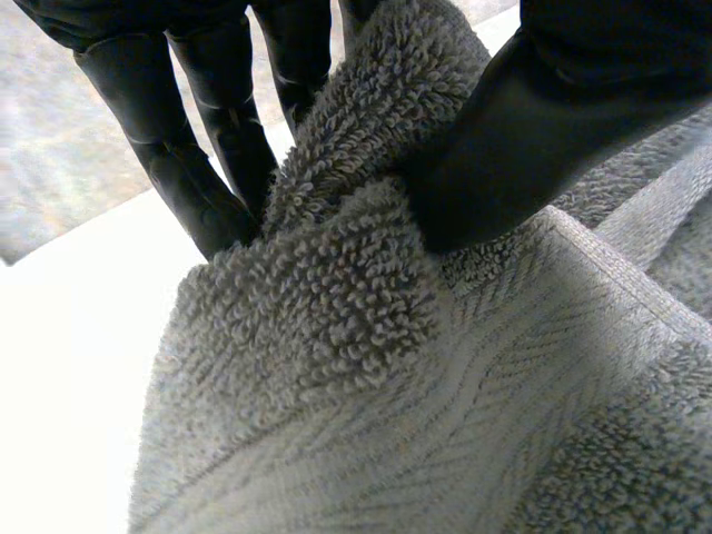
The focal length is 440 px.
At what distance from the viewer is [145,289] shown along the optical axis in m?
0.514

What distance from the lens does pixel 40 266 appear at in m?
0.598

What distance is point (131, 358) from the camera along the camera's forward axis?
1.473 feet

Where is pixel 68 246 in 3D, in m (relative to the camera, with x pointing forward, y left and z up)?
(0.620, 0.413, 0.035)

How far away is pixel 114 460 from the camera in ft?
1.252

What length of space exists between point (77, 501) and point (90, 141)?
1.570 ft

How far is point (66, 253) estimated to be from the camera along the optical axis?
0.605 metres

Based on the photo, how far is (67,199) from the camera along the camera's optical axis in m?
0.641

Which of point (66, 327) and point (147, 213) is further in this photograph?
point (147, 213)

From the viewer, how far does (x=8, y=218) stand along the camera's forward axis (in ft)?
2.066

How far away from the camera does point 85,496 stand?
36.4 cm

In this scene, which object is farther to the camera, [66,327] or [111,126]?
[111,126]

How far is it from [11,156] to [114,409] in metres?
0.424

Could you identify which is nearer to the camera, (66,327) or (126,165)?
(66,327)

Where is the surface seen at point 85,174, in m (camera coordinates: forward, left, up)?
(0.634, 0.398, 0.141)

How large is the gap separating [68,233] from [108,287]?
196 millimetres

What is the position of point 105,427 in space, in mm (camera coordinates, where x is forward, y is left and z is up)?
(404, 235, -147)

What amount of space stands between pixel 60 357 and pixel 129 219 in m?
0.223

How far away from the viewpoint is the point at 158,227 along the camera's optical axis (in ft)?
1.934

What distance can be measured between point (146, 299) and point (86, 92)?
12.56 inches

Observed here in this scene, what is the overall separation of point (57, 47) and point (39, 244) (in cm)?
28.1
